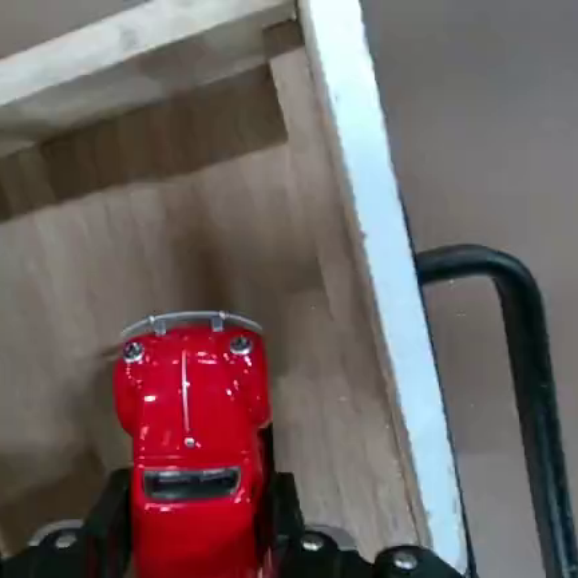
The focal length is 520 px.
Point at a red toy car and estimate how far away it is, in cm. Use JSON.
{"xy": [190, 377], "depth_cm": 13.7}
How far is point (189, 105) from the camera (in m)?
0.14
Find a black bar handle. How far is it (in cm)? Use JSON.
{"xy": [458, 261], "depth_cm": 15.7}
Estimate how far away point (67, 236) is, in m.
0.16
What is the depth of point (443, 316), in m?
0.29
